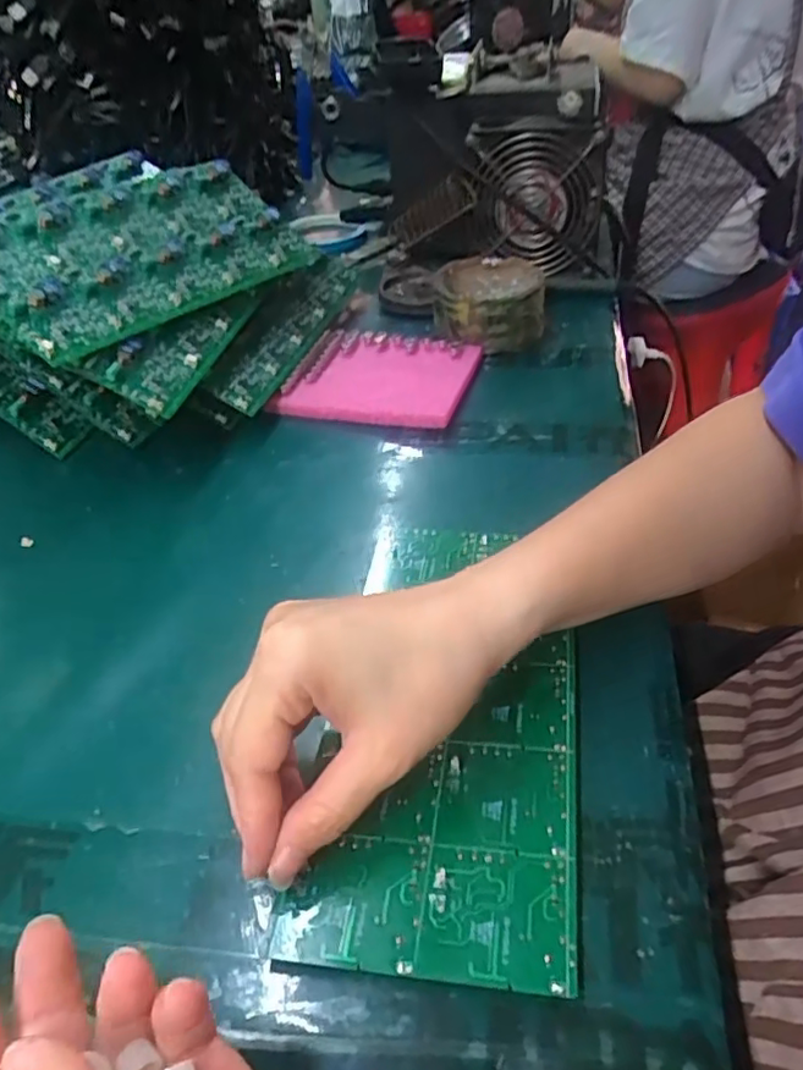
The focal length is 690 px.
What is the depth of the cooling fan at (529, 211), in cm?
61.8
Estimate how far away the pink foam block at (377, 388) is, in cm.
52.2
